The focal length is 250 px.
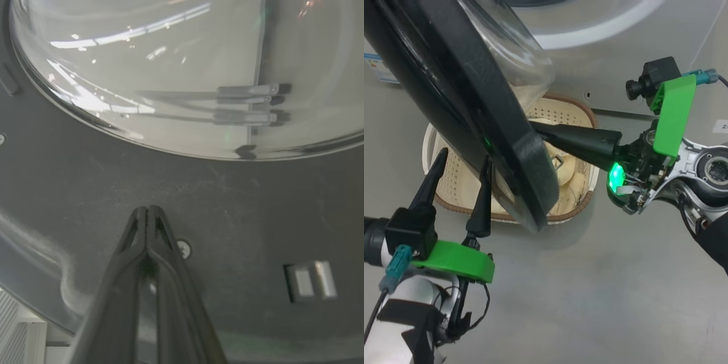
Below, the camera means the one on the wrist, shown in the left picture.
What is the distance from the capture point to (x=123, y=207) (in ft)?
0.367

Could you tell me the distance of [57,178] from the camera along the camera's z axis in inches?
4.51

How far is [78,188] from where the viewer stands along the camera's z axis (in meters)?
0.113

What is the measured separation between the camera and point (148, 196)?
4.53 inches

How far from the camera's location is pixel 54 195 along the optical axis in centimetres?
11.1

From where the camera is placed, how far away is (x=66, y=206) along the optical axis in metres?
0.109
